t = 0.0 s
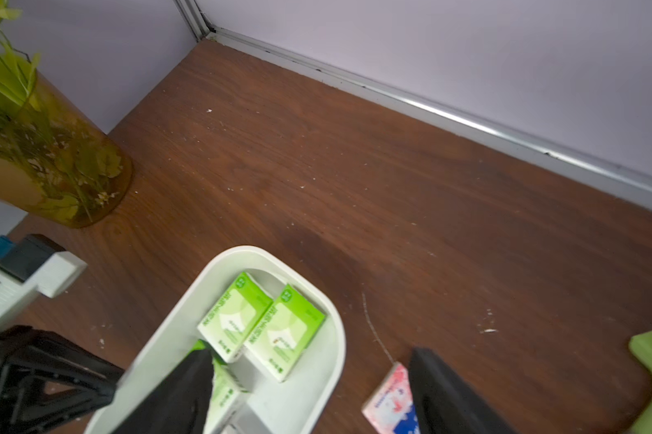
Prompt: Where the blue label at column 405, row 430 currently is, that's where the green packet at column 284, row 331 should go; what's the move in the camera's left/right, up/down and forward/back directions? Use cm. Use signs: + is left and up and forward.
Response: -10.2, -5.7, -4.8

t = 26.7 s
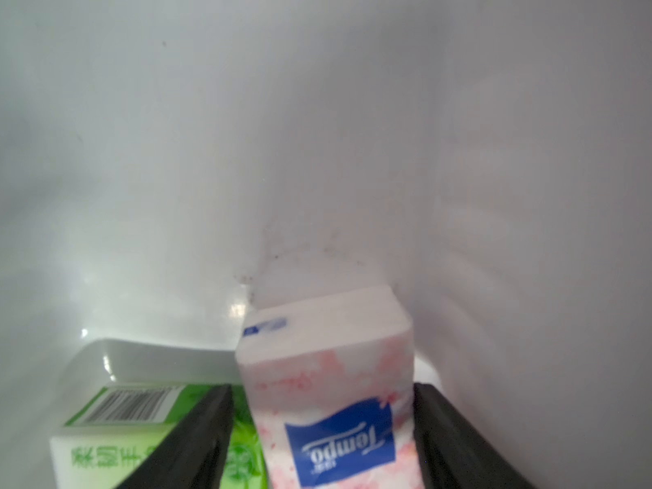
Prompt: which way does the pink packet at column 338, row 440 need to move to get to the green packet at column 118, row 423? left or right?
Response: left

